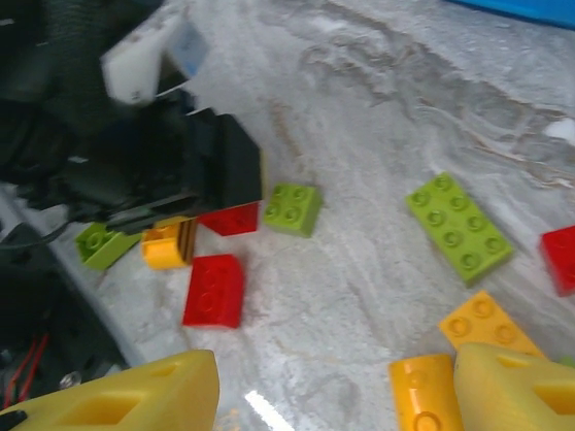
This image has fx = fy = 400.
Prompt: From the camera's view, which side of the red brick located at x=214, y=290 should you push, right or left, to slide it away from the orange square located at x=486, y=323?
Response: Right.

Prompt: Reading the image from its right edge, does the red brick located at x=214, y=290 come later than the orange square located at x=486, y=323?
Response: Yes.

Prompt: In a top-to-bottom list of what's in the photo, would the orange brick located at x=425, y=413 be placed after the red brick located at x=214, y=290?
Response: Yes.

